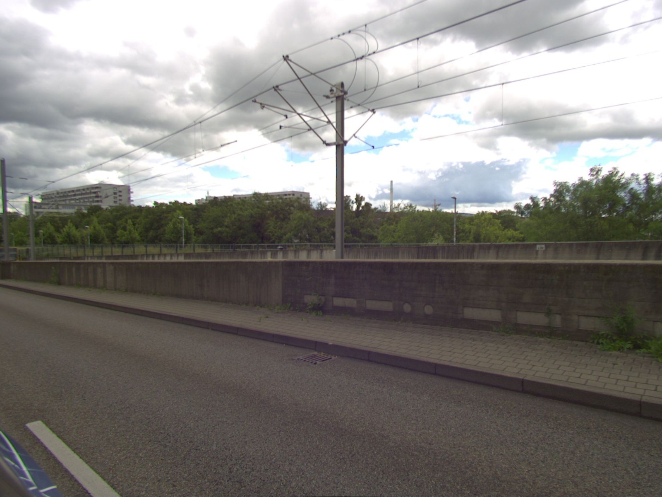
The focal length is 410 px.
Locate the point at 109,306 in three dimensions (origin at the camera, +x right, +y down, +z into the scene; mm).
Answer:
(-6170, 1570, 11672)

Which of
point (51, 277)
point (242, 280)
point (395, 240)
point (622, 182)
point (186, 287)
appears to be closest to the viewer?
point (242, 280)

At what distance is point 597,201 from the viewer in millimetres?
20619

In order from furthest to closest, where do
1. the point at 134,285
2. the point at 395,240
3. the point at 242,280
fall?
the point at 395,240
the point at 134,285
the point at 242,280

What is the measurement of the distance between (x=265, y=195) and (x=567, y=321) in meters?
75.0

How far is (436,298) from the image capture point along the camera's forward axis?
21.9 feet

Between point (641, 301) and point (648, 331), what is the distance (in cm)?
36

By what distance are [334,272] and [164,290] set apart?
22.3 feet

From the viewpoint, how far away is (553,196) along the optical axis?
76.5 feet

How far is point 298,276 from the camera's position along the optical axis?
343 inches

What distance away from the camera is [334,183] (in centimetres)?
1502

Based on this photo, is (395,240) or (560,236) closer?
(560,236)

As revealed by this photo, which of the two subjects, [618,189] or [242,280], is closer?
[242,280]

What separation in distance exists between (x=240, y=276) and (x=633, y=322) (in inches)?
306

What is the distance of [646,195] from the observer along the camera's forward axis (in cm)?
2156

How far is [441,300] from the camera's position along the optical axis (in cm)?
662

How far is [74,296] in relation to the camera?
14480 millimetres

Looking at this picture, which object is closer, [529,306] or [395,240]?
[529,306]

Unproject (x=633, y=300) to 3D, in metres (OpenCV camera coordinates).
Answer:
(3.73, 0.63, 5.00)

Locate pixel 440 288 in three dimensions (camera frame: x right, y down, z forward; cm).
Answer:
(176, 62, 660)

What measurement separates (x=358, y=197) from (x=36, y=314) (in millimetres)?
66237

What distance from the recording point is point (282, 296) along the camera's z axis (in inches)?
357

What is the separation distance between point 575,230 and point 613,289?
19.2 metres
